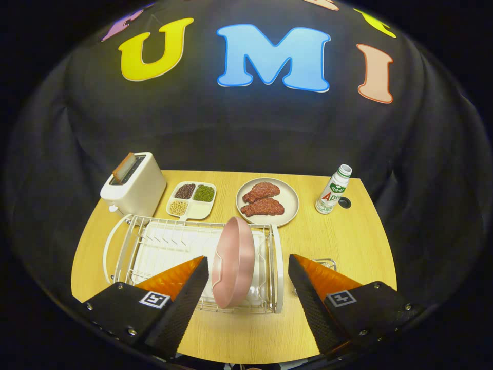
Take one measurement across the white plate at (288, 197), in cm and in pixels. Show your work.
True size ≈ 20.6 cm
Edges: (235, 198), (299, 204)
Apparent size = √((299 - 235)² + (204 - 198)²) = 64 px
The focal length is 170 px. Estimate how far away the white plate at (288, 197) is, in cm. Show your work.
Distance = focal length · true size / apparent size = 170 · 20.6 / 64 = 54.7 cm
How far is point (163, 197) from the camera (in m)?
0.557
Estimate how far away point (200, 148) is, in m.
0.610
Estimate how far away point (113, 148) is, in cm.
57.2
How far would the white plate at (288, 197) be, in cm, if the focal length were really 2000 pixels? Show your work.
Distance = focal length · true size / apparent size = 2000 · 20.6 / 64 = 643.8 cm
